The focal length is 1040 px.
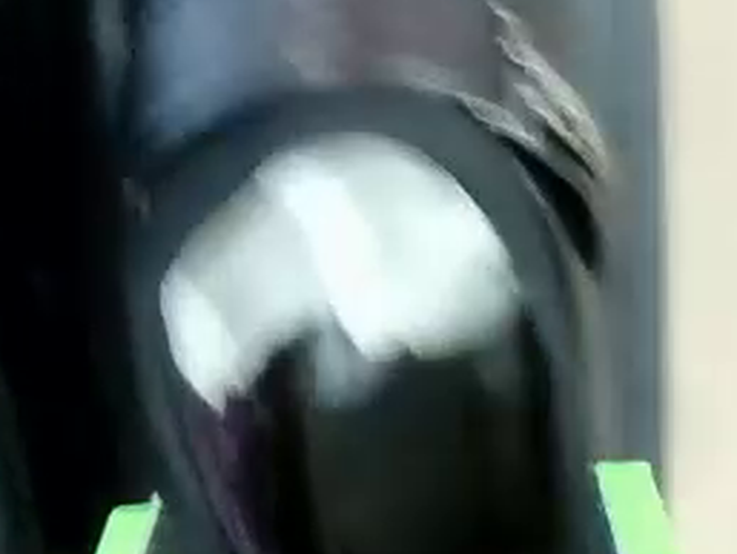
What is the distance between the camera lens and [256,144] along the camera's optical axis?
14.1 cm

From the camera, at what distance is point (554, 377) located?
0.534 ft

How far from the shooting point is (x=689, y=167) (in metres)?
0.313

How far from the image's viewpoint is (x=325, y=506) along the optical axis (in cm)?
17.6

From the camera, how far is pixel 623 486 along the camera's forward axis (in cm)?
13.4

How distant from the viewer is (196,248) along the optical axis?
0.496 feet

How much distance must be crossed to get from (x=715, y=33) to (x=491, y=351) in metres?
0.194

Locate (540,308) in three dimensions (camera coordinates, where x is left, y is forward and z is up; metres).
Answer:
(-0.026, 0.158, -0.005)

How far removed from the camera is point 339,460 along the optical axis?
175mm

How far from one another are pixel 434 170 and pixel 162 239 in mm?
41

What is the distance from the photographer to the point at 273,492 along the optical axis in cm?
17.5

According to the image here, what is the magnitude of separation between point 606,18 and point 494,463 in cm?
10.7

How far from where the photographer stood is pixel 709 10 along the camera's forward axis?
31.5cm

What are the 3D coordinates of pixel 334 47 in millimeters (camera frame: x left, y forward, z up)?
(5, 140, 31)

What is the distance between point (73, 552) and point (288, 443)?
47 mm

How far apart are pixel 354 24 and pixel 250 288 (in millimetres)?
45

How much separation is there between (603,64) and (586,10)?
13 mm

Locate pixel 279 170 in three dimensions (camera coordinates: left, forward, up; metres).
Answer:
(0.012, 0.144, 0.015)
